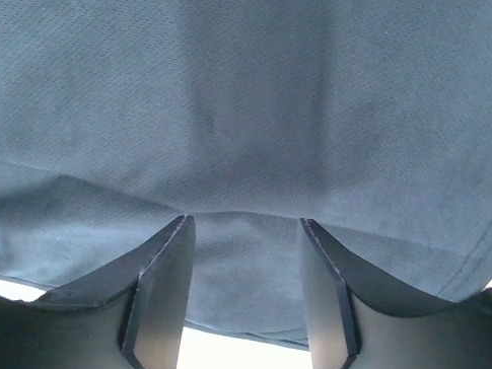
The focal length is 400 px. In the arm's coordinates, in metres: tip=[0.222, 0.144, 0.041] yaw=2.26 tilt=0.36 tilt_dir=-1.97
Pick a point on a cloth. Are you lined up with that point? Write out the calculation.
Cloth: at (372, 86)
Spot straight below the gripper: (257, 180)
Offset right in the picture: about 0.042 m
Offset up in the picture: about 0.047 m
Picture right, in the arm's axes = (cos(yaw), sin(yaw)) = (cos(2.26), sin(2.26)) = (-0.636, 0.772)
Picture up, in the arm's axes = (-sin(yaw), cos(yaw)) = (-0.772, -0.636)
Move = offset right * picture right + offset up * picture up = 0.042 * (-0.636, 0.772) + 0.047 * (-0.772, -0.636) = (-0.063, 0.003) m
Goal = tip + move = (0.222, 0.144) + (-0.063, 0.003) = (0.159, 0.147) m
Length of the move = sqrt((-0.063)^2 + 0.003^2) = 0.063 m
Lined up (within 0.02 m)? 0.063 >= 0.02, so no
